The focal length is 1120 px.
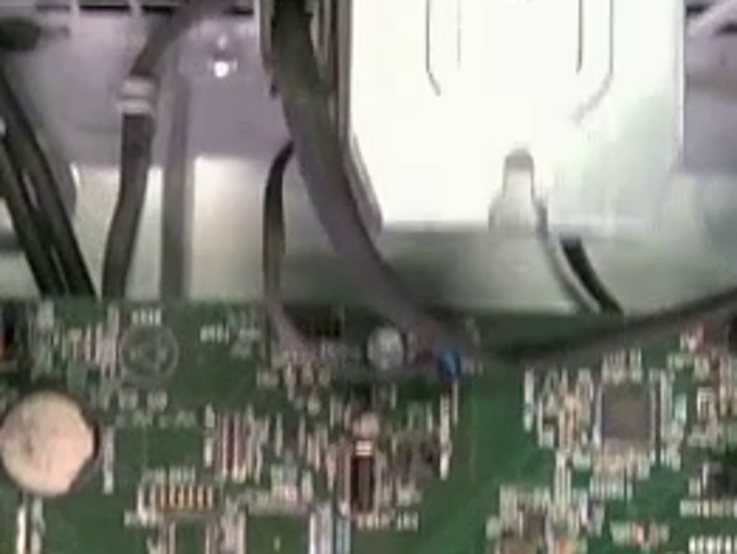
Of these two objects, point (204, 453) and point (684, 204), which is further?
point (684, 204)

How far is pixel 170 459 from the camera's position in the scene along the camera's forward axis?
236 millimetres

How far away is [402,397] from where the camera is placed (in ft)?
0.795

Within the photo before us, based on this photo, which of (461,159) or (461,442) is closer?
(461,159)

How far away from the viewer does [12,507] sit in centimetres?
23.1

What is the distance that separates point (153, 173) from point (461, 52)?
0.111 metres

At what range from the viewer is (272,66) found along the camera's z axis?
0.191 m

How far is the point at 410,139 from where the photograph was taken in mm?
162

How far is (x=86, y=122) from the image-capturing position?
0.837 ft

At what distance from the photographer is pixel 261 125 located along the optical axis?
256 mm

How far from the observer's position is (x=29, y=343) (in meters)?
0.234

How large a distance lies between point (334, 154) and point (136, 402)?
0.092 m

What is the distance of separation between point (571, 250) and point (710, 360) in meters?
0.038

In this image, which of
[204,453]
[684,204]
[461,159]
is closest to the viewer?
[461,159]

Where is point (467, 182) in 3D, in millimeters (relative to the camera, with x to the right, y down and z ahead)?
(14, -13, 163)

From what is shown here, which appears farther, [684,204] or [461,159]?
[684,204]

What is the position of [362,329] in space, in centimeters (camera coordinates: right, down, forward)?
(-0.2, 1.1, 24.2)

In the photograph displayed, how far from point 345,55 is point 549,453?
11.5 centimetres

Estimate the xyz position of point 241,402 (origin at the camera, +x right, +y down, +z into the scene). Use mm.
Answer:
(-28, 27, 239)

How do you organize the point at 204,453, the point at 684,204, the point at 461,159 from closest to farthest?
1. the point at 461,159
2. the point at 204,453
3. the point at 684,204

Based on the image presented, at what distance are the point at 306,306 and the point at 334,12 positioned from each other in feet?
0.262

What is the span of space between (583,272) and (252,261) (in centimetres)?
7.3

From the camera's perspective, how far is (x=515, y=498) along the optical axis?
0.802 feet
